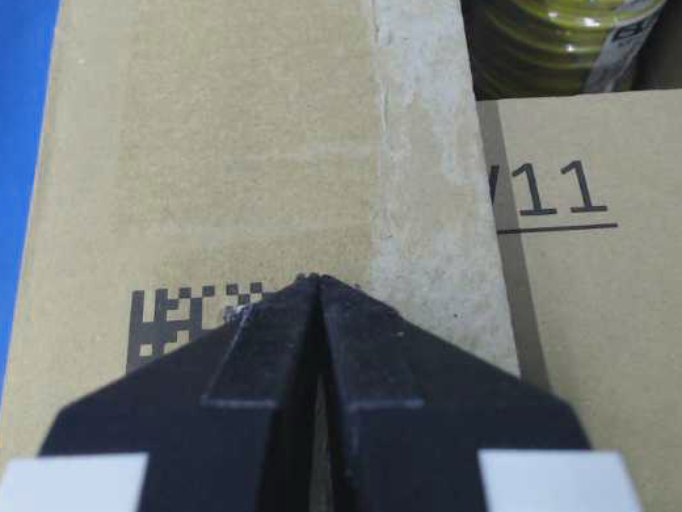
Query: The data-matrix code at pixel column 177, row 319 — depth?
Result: about 179 mm
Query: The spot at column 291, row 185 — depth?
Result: about 194 mm
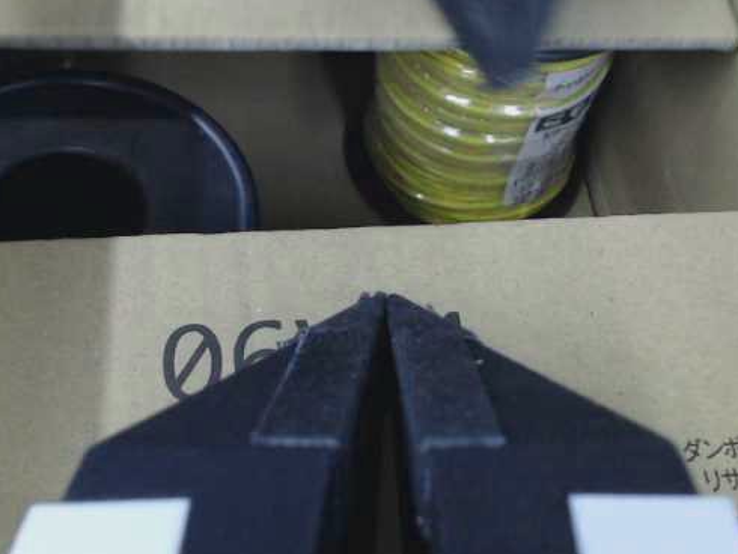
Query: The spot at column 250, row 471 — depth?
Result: about 92 mm
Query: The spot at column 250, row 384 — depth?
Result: about 116 mm
